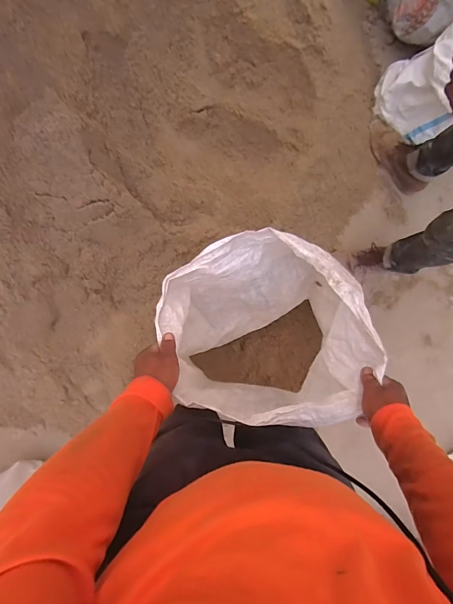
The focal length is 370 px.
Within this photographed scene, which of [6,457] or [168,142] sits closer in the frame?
[168,142]

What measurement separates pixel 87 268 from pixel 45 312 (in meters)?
0.165

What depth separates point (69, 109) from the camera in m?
0.868

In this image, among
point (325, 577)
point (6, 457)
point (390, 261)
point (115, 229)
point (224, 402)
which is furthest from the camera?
point (6, 457)

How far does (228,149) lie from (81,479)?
109.8 centimetres

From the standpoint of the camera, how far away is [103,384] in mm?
1198

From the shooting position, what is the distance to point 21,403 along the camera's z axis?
1144mm

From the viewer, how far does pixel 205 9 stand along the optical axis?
3.325 ft

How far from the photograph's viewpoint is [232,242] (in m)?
0.678

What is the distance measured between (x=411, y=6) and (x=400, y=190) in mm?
573

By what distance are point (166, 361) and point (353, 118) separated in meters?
1.065

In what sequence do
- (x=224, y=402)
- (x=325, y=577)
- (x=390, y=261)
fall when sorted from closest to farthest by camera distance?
(x=325, y=577)
(x=224, y=402)
(x=390, y=261)

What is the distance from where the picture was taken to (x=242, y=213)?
1.134 m

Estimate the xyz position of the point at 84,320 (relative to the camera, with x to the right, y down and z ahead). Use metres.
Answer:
(-0.416, 0.055, 1.100)

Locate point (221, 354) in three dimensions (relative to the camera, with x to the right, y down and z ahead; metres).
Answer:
(-0.015, 0.151, 1.084)

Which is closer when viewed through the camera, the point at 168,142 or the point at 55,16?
the point at 55,16

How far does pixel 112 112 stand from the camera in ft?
3.228

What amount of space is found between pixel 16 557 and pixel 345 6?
1.522 meters

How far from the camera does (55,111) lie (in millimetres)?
846

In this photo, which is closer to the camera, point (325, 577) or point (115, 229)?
point (325, 577)

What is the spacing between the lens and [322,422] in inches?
24.79

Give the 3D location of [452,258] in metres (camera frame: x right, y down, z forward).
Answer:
(0.545, -0.106, 0.902)

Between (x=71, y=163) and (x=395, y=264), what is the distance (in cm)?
93.0
